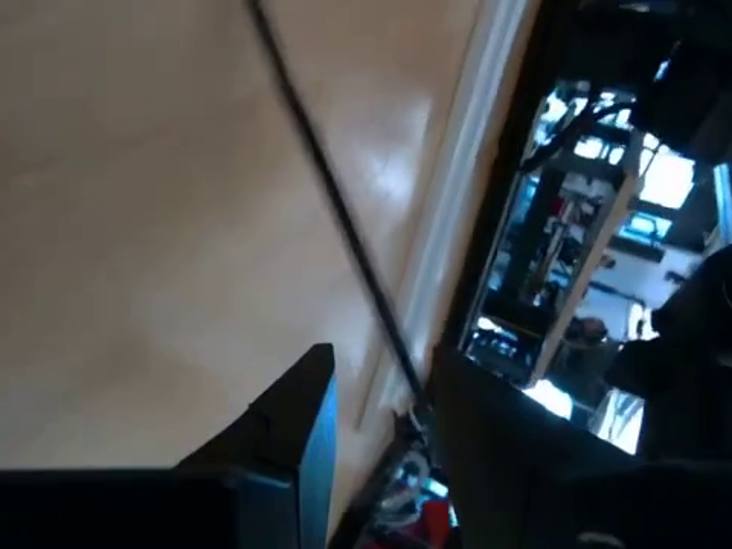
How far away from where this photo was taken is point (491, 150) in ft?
1.27

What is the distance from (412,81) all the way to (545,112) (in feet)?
0.76

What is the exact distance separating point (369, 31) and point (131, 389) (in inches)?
4.80

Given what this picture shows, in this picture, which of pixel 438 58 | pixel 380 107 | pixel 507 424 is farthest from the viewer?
pixel 438 58

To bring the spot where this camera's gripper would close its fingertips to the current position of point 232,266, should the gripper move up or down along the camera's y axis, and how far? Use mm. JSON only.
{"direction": "up", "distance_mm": 21}

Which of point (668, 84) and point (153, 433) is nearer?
point (153, 433)

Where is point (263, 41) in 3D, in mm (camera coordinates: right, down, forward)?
(-23, -52, 108)

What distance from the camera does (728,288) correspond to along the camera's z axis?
25.6 centimetres

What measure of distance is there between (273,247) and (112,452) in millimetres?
70

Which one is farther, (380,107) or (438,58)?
(438,58)

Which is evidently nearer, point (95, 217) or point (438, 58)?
point (95, 217)

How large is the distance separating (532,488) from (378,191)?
166 mm

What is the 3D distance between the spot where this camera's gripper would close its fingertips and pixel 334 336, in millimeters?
127

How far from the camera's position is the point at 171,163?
97 mm

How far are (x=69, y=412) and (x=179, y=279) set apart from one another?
3.6cm

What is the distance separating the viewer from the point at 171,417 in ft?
0.43

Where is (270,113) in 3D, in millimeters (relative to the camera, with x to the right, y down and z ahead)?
(-24, -40, 122)

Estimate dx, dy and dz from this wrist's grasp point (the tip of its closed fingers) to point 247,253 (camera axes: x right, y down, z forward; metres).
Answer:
(-0.036, -0.025, 0.027)

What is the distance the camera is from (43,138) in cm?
7.1

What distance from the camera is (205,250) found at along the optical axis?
0.388ft

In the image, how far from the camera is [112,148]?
3.25 inches

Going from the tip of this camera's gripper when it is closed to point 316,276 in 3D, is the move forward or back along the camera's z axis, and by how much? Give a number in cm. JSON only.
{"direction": "forward", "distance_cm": 7.8}

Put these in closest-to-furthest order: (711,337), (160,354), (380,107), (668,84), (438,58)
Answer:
(160,354) → (380,107) → (438,58) → (711,337) → (668,84)

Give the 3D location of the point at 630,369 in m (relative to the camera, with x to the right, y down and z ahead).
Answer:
(0.143, 0.052, 0.279)

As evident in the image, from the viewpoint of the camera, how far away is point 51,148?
7.3 cm

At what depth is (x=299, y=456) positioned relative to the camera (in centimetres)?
6.0

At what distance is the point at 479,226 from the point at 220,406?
13.24 inches
